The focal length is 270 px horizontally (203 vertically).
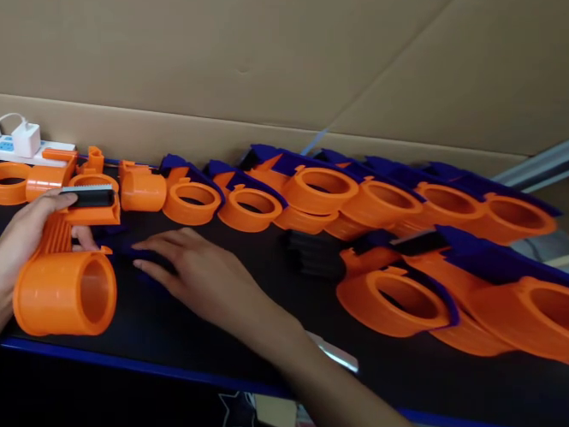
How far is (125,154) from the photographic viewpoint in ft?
1.451

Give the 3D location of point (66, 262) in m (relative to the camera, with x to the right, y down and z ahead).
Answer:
(-0.135, 0.054, 0.165)

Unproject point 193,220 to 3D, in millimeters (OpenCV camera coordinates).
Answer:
(-109, 19, 416)

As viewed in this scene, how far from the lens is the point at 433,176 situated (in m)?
0.607

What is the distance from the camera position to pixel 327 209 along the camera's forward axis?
50.2cm

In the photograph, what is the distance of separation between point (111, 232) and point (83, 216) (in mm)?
130

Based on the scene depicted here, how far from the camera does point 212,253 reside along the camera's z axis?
0.293 meters

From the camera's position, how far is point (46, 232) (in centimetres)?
18.2

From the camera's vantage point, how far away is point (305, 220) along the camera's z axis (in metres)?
0.508

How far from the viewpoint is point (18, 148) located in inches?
11.30

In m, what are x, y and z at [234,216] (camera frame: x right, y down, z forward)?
(-0.057, 0.009, 0.444)

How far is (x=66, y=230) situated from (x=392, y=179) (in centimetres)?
47.7

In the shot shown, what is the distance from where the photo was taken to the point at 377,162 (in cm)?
57.5

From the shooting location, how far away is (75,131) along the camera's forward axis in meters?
0.375
